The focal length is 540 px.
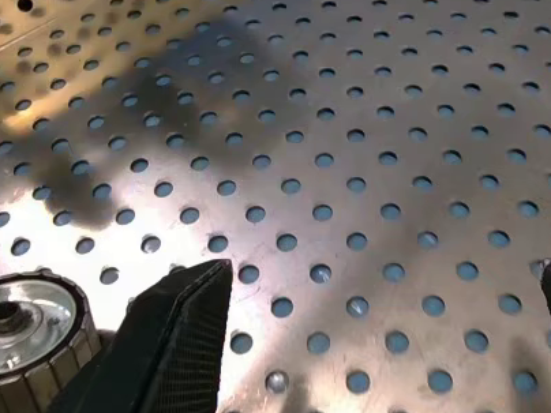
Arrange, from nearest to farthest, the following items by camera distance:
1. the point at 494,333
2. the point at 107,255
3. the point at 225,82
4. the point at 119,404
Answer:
1. the point at 119,404
2. the point at 494,333
3. the point at 107,255
4. the point at 225,82

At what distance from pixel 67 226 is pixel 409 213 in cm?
11.2

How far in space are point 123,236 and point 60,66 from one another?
0.095 metres

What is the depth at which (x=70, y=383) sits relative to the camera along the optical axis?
0.067 meters

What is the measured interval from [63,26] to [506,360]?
225 millimetres

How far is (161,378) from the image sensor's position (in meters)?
0.067

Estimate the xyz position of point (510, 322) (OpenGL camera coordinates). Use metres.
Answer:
(0.066, -0.033, -0.144)

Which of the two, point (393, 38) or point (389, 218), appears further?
point (393, 38)

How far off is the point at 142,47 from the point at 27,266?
10.7 centimetres

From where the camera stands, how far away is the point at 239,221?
0.176 m

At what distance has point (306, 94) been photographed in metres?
0.205

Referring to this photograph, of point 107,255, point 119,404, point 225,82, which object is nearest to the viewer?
point 119,404

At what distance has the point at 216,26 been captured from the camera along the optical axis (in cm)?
23.5

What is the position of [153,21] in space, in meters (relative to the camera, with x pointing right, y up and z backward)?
(-0.053, 0.081, -0.242)

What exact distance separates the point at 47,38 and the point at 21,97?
0.119 ft

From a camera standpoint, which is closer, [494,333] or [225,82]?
[494,333]

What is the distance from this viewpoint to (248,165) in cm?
18.9

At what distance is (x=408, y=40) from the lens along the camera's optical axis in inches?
8.49

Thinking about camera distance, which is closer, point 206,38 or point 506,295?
point 506,295

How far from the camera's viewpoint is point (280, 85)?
0.688 ft

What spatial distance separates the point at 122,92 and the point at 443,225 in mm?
135

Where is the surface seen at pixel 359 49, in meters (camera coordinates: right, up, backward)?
(0.034, 0.063, -0.216)

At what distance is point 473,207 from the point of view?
0.167 m
